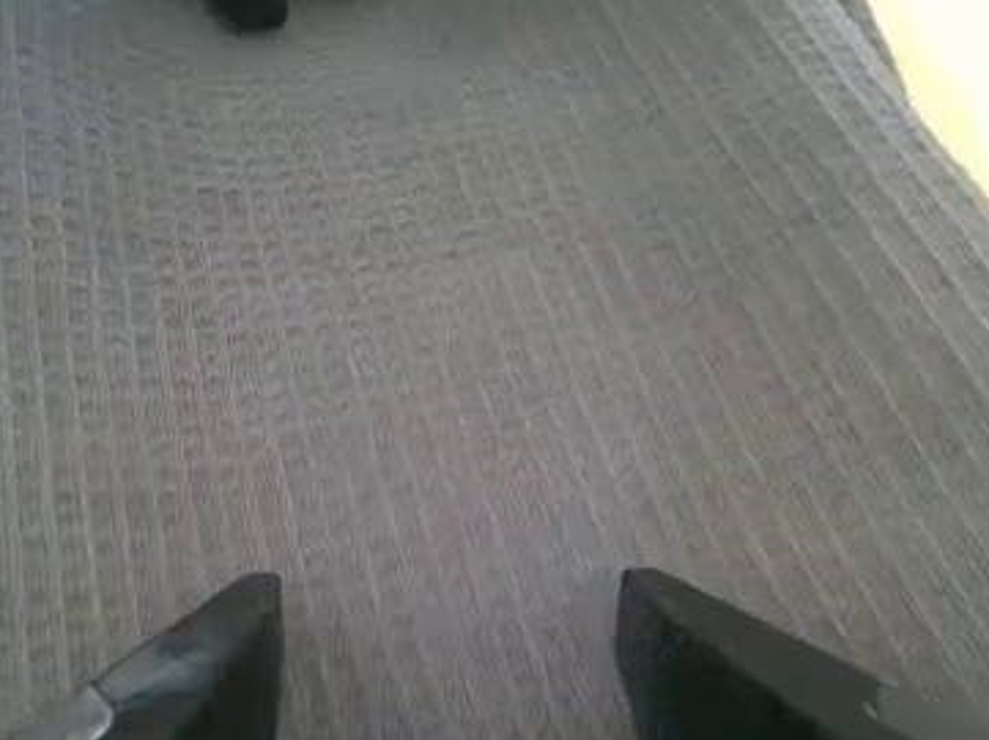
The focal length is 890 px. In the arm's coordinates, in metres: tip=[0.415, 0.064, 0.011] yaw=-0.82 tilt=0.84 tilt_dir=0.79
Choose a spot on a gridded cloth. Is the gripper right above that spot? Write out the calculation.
Gridded cloth: at (472, 294)
Where the gripper would land: (456, 651)
Gap right in the image ≈ 0.004 m
Gap up in the image ≈ 0.058 m
Image right, in the arm's axes = (cos(yaw), sin(yaw)) = (cos(-0.82), sin(-0.82)) = (0.682, -0.731)
Image up, in the arm's axes = (-sin(yaw), cos(yaw)) = (0.731, 0.682)
Move = gap right × image right + gap up × image up = 0.004 × (0.682, -0.731) + 0.058 × (0.731, 0.682) = (0.045, 0.037) m
New position = tip + move = (0.415, 0.064) + (0.045, 0.037) = (0.460, 0.101) m
Length of the move = √(0.045² + 0.037²) = 0.058 m
Lined up (within 0.02 m)? 0.058 ≥ 0.02, so no
